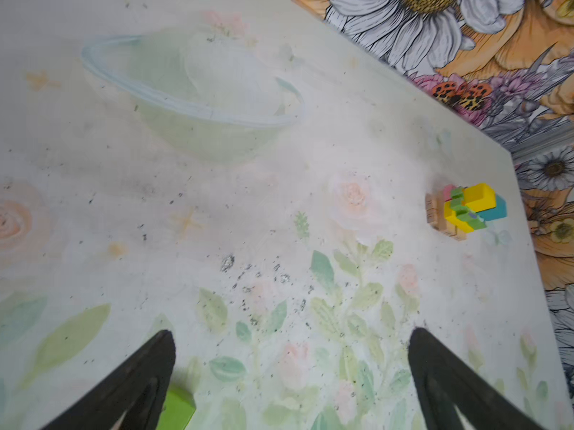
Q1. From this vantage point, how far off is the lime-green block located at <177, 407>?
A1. Looks like 19.6 centimeters.

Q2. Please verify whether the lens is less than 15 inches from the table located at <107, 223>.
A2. yes

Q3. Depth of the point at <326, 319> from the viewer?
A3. The depth is 30.1 centimeters.

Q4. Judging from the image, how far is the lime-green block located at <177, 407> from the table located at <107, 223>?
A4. Around 16.1 centimeters, point to point.

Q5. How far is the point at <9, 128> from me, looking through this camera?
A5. Depth: 21.8 centimeters.

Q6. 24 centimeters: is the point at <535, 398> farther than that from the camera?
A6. yes

